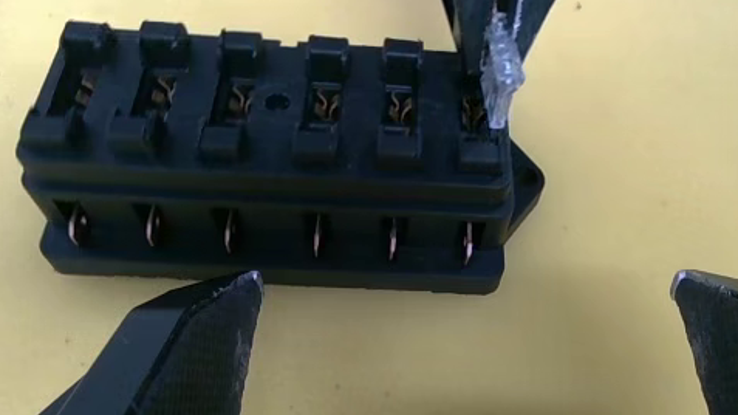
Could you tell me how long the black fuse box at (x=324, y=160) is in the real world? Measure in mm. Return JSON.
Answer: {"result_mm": 101}
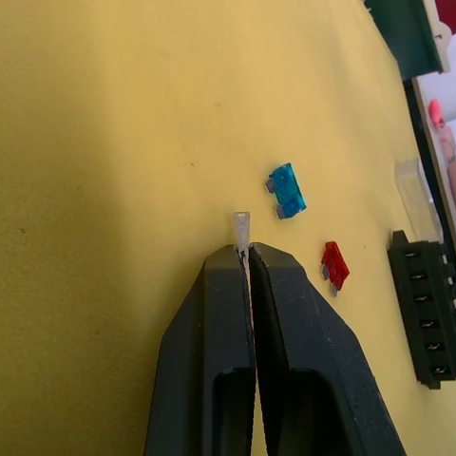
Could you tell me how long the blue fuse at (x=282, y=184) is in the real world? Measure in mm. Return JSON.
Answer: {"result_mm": 18}
